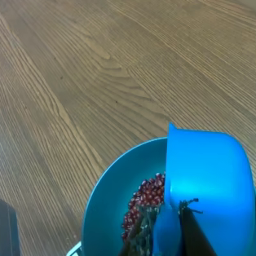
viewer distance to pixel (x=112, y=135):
16.7 in
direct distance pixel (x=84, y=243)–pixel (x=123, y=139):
7.3 in
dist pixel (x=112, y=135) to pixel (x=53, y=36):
11.7 in
